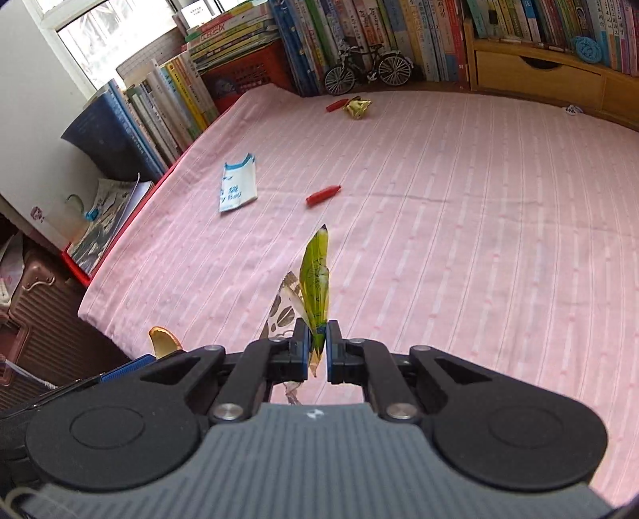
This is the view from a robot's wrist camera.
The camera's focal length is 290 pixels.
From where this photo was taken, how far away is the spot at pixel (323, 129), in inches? 18.5
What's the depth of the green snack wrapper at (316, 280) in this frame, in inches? 5.6
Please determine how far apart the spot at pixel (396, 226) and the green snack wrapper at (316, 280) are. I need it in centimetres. 18.9
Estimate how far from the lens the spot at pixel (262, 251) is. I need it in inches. 13.9
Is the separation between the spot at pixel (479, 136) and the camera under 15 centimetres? No.
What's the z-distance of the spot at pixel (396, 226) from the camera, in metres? 0.306
